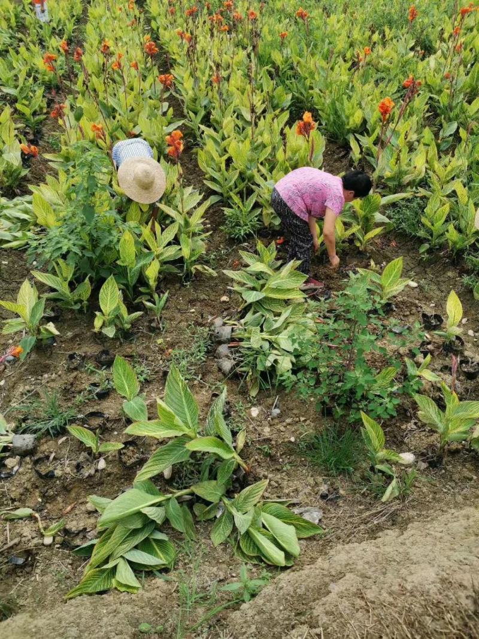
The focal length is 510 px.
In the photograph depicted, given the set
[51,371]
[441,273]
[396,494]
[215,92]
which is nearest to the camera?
[396,494]

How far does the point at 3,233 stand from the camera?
155 inches

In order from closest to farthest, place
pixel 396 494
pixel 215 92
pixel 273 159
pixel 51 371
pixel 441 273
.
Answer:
pixel 396 494 < pixel 51 371 < pixel 441 273 < pixel 273 159 < pixel 215 92

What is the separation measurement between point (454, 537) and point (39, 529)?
6.15ft

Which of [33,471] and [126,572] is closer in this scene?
[126,572]

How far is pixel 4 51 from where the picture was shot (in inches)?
293

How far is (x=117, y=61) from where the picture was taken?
5.35 m

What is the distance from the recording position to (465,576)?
1.78m

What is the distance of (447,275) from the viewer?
380cm

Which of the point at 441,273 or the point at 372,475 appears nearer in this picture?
the point at 372,475

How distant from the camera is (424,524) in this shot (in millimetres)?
2262

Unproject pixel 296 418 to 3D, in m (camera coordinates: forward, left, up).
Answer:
(2.87, -0.32, -0.56)

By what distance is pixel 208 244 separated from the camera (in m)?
4.23

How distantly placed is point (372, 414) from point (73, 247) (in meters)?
2.03

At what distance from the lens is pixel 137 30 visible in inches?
290

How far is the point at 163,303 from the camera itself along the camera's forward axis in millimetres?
3479

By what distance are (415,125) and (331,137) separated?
34.0 inches

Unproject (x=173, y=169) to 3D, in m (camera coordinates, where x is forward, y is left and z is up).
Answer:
(4.44, 0.57, 1.31)

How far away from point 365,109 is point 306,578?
4.47m

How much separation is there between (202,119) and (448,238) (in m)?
3.21

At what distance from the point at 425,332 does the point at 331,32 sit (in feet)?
16.8

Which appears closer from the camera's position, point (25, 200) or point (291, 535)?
point (291, 535)

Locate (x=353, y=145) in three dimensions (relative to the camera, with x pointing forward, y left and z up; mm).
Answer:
(4699, -1055, 1606)
